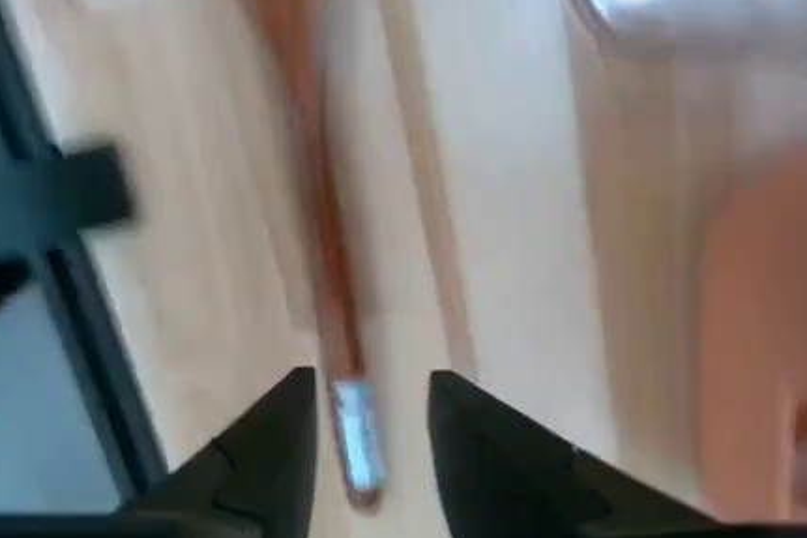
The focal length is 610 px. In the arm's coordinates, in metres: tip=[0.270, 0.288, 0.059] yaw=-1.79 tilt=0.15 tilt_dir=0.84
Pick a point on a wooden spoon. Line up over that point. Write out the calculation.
Wooden spoon: pixel (322, 231)
Where the gripper would land: (385, 284)
Offset right in the picture ≈ -0.018 m
Offset up in the picture ≈ 0.015 m
Picture right, in the arm's axes = (cos(yaw), sin(yaw)) = (cos(-1.79), sin(-1.79)) = (-0.217, -0.976)
Picture up, in the arm's axes = (-sin(yaw), cos(yaw)) = (0.976, -0.217)
Move = offset right * picture right + offset up * picture up = -0.018 * (-0.217, -0.976) + 0.015 * (0.976, -0.217) = (0.019, 0.014) m
New position = tip + move = (0.270, 0.288) + (0.019, 0.014) = (0.289, 0.302) m
Distance to move = sqrt(0.019^2 + 0.014^2) = 0.024 m
Lined up before the move (within 0.02 m)? 0.024 >= 0.02, so no
